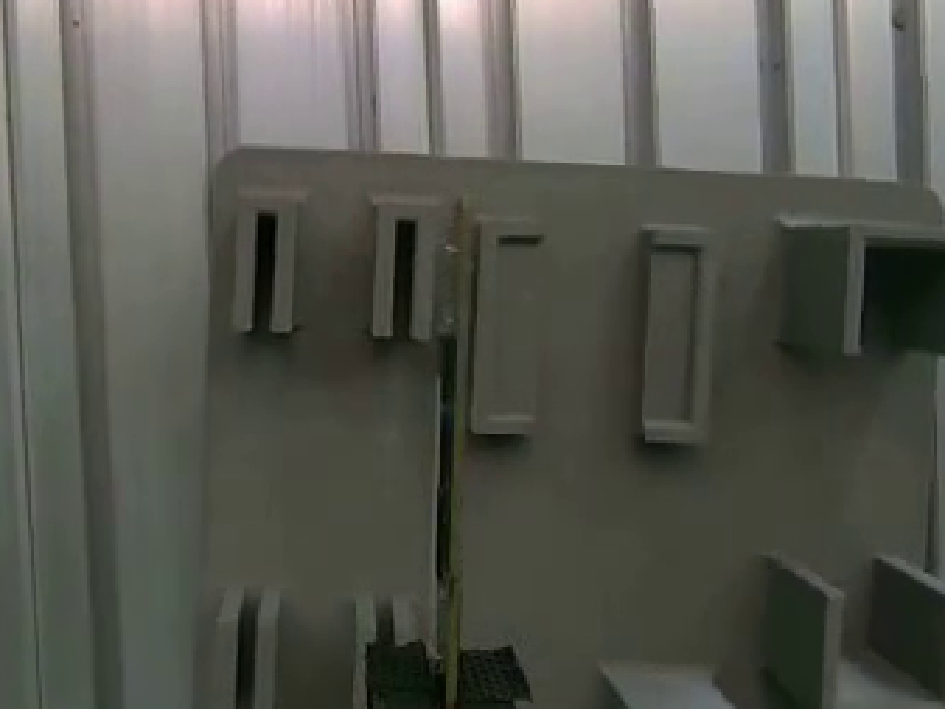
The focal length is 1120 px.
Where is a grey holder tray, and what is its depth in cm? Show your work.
Location: (699, 466)
Edge pixels: (208, 463), (925, 486)
Span in pixels = √((925 - 208)² + (486 - 463)²) = 717 px
Physical span ≈ 20.3 cm
Distance from the camera = focal length × physical span / span in pixels = 1120 × 20.3 / 717 = 31.7 cm
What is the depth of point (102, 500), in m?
0.316
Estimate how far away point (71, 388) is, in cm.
31.4
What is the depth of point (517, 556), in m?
0.311
